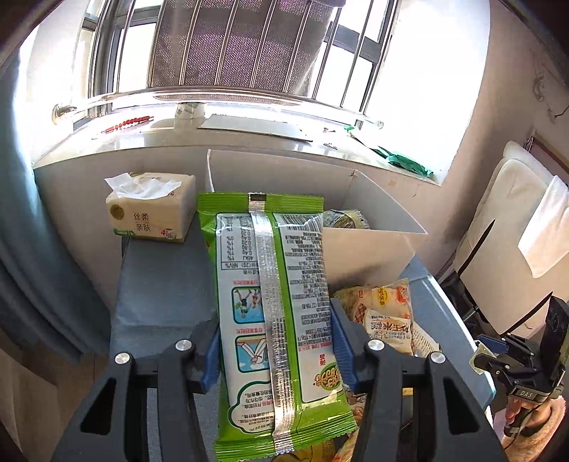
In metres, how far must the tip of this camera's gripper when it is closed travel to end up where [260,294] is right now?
0.038

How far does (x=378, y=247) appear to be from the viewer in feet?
0.841

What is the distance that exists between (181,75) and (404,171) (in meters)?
0.807

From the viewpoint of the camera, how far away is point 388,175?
20.14 inches

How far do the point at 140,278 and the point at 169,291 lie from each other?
5.1 cm

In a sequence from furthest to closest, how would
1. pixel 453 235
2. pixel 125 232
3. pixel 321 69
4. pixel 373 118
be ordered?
1. pixel 453 235
2. pixel 373 118
3. pixel 321 69
4. pixel 125 232

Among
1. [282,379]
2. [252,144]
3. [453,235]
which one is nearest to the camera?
[282,379]

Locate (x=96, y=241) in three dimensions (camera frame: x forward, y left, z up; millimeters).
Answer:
(380, 433, 12)

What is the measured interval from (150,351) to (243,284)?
0.183m

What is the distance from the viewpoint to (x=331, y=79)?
0.668 meters

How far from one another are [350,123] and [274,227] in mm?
1111

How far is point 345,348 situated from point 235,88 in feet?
2.704

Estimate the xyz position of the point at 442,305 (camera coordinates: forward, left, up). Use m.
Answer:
(0.334, -0.322, -0.117)

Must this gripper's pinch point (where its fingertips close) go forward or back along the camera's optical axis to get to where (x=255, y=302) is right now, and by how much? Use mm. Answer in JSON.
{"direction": "back", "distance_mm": 36}

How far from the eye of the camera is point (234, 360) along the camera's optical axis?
83 millimetres

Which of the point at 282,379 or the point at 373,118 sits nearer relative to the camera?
the point at 282,379

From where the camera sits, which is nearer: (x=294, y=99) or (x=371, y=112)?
(x=294, y=99)

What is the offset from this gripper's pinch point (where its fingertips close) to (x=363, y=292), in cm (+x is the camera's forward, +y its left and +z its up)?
(11.9, -10.2, -2.2)

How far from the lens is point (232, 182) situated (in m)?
0.363

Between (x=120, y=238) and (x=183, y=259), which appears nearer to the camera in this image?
(x=183, y=259)

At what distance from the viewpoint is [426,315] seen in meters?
0.309

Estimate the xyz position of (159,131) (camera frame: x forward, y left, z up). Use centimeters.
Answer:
(38.5, 27.2, 25.8)

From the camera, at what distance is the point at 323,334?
0.097 metres

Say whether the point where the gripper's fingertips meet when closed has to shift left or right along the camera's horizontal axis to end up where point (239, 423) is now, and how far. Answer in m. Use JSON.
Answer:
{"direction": "left", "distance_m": 0.018}

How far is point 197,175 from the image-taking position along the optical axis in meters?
0.370

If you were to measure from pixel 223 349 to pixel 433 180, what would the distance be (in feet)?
2.790

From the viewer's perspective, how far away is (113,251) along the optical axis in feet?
1.365
